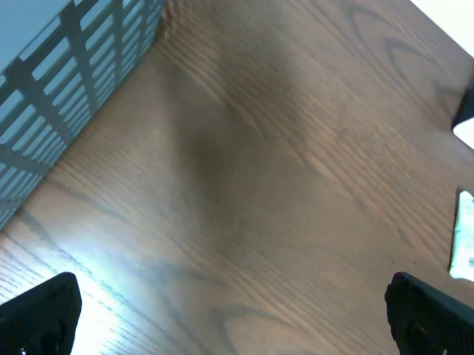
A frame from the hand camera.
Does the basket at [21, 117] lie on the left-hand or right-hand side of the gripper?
left
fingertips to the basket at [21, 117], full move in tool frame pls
12.1 cm left / 2.2 cm up / 11.1 cm forward
